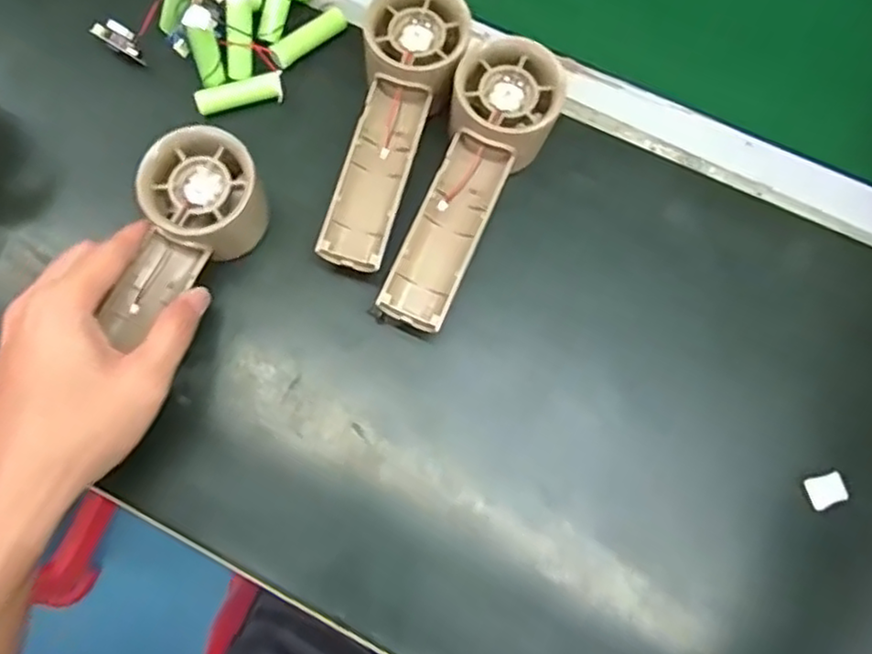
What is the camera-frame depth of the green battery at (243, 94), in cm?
40.5
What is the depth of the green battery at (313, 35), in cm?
41.9
